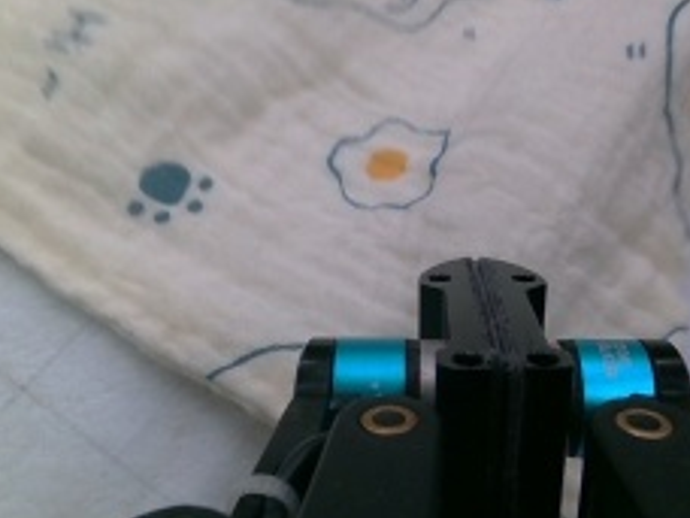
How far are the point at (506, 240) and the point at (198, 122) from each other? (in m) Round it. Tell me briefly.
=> Between the point at (506, 240) and the point at (198, 122), the distance is 0.08 m.
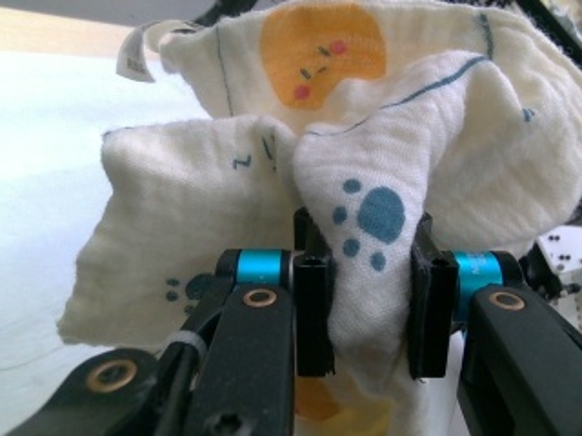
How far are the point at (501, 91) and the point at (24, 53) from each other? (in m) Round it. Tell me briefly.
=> Between the point at (501, 91) and the point at (24, 53), the distance is 0.38 m.
